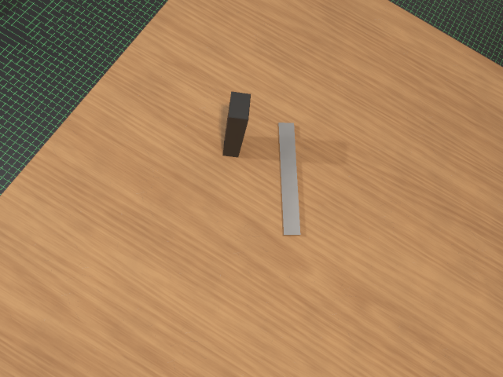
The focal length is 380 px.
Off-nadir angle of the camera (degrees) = 17
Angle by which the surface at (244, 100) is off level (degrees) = 0
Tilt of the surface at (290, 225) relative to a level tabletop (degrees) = 0
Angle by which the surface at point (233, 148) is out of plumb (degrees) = 0
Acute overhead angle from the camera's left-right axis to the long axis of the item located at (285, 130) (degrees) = 89
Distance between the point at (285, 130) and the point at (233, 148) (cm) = 9.4
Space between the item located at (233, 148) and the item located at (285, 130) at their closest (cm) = 5.7
